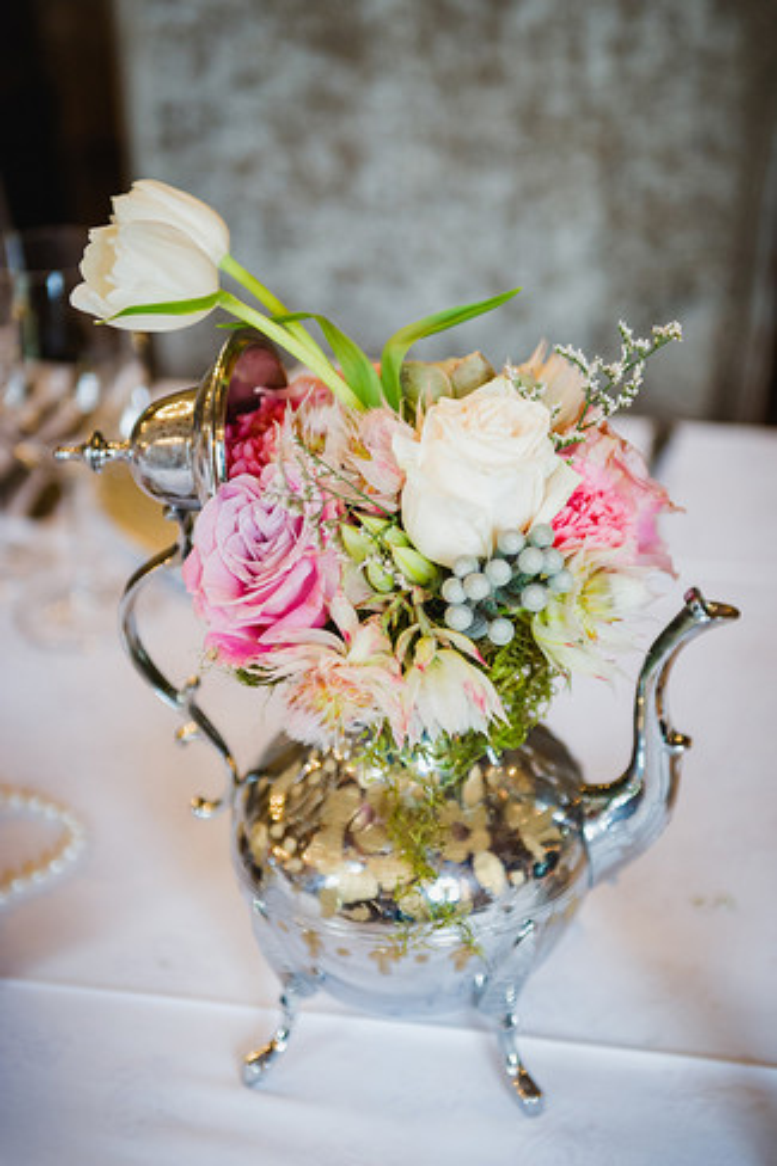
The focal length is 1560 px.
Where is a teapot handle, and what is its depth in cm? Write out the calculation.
Position in the image: (161, 682)
Endpoints: (168, 510), (211, 815)
Size in the image = √((211 − 168)² + (815 − 510)²) = 308 px
Actual size ≈ 12.0 cm
Distance = focal length × actual size / size in the image = 1560 × 12.0 / 308 = 60.8 cm
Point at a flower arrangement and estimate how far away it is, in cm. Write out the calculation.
Position in the image: (398, 507)
Endpoints: (92, 235), (603, 674)
Size in the image = √((603 − 92)² + (674 − 235)²) = 674 px
Actual size ≈ 22.1 cm
Distance = focal length × actual size / size in the image = 1560 × 22.1 / 674 = 51.2 cm
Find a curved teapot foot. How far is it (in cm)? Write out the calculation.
Position in the image: (519, 1069)
Endpoints: (505, 1016), (534, 1117)
Size in the image = √((534 − 505)² + (1117 − 1016)²) = 105 px
Actual size ≈ 3.9 cm
Distance = focal length × actual size / size in the image = 1560 × 3.9 / 105 = 57.9 cm
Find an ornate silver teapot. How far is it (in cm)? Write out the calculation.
Position in the image: (383, 827)
Endpoints: (132, 440), (541, 1107)
Size in the image = √((541 − 132)² + (1107 − 440)²) = 782 px
Actual size ≈ 28.3 cm
Distance = focal length × actual size / size in the image = 1560 × 28.3 / 782 = 56.5 cm
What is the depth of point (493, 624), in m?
0.501
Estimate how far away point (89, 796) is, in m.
0.740
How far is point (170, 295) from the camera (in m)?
0.514
